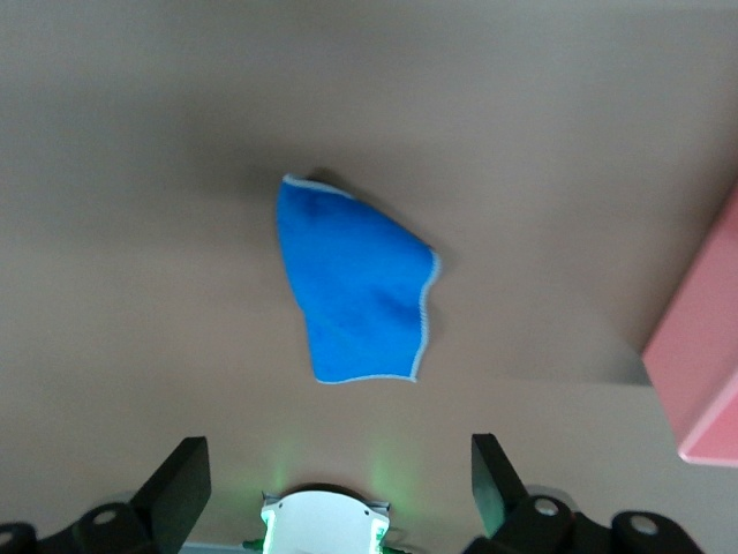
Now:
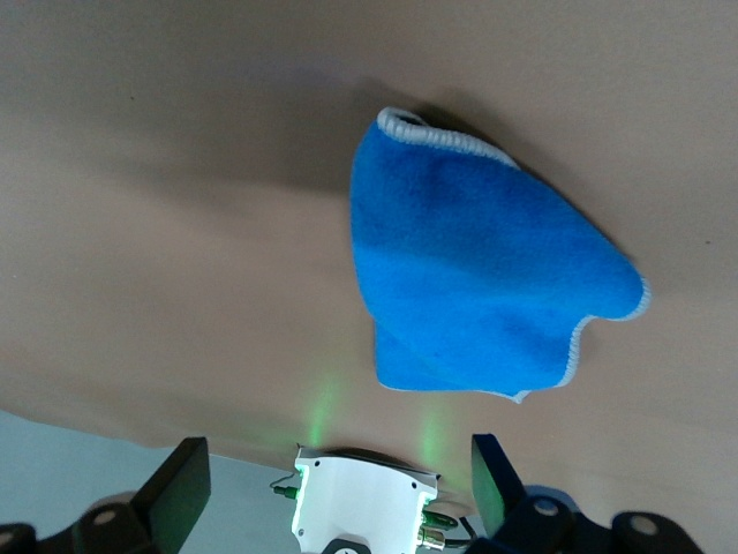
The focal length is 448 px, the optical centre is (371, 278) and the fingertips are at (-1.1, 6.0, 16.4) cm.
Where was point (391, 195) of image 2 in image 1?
[294, 213]
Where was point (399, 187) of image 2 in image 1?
[297, 208]
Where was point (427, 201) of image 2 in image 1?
[311, 213]
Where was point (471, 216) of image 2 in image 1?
[334, 220]
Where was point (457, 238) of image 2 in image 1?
[330, 232]
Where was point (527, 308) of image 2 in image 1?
[386, 285]
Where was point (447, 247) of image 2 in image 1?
[327, 239]
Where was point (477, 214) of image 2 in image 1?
[336, 218]
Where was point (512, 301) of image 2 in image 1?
[375, 279]
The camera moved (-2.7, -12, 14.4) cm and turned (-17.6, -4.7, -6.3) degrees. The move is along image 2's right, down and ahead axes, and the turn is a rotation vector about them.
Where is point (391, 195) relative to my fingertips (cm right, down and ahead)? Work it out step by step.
Match in image 1: (294, 213)
Lens distortion: small
Without the rotation = (294, 213) rotated by (17.6, 4.7, 6.3) degrees = (342, 56)
Disparity in y = 56 - 195 = -139 px
Pixels from centre = 56 - 278 = -222 px
Depth = (focal length · move down - pixels from centre · move ahead) / disparity = (448 · (-12) - (-222) · 14.4) / (-139) = (-5376 - (-3196.8)) / (-139) = -2179.2 / (-139) = 15.7 cm
Right of the camera = (x - centre x) · depth / focal length = (391 - 371) · 15.7 / 448 = 0.7 cm
Down from the camera = (y - centre y) · depth / focal length = (195 - 278) · 15.7 / 448 = -2.9 cm
From the fingertips = (right, down, depth) - fingertips = (0.7, -2.9, 15.7) - (-1.1, 6.0, 16.4) = (1.8, -8.9, -0.7) cm
Is that point where the fingertips would close? no
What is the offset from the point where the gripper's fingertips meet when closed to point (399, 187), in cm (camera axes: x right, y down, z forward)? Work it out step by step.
Match in image 1: (297, 208)
Lens distortion: small
Without the rotation = (297, 208) rotated by (17.6, 4.7, 6.3) degrees = (346, 50)
Disparity in y = 50 - 187 = -137 px
Pixels from centre = 50 - 278 = -228 px
Depth = (focal length · move down - pixels from centre · move ahead) / disparity = (448 · (-12) - (-228) · 14.4) / (-137) = (-5376 - (-3283.2)) / (-137) = -2092.8 / (-137) = 15.3 cm
Right of the camera = (x - centre x) · depth / focal length = (399 - 371) · 15.3 / 448 = 1.0 cm
Down from the camera = (y - centre y) · depth / focal length = (187 - 278) · 15.3 / 448 = -3.1 cm
From the fingertips = (right, down, depth) - fingertips = (1.0, -3.1, 15.3) - (-1.1, 6.0, 16.4) = (2.1, -9.1, -1.1) cm
Is that point where the fingertips would close? no
